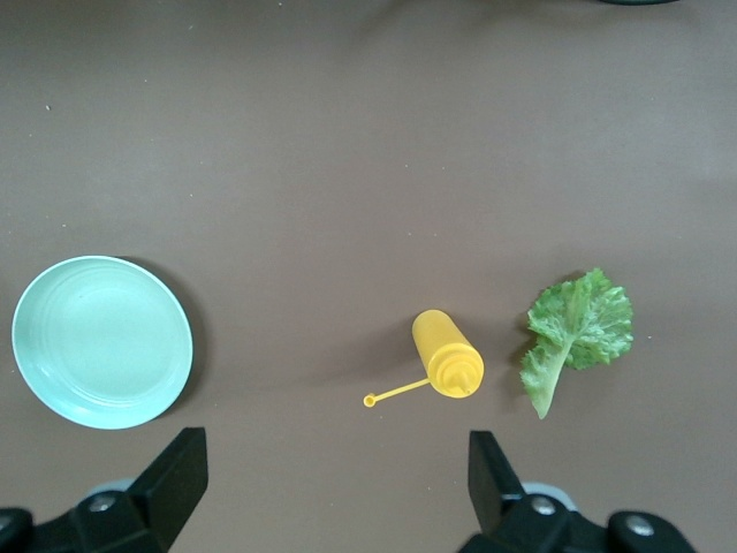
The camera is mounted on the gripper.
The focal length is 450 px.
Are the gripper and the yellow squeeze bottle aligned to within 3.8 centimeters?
No
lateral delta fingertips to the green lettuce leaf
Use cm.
right 24.4
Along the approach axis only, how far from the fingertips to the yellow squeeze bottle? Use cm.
21.2
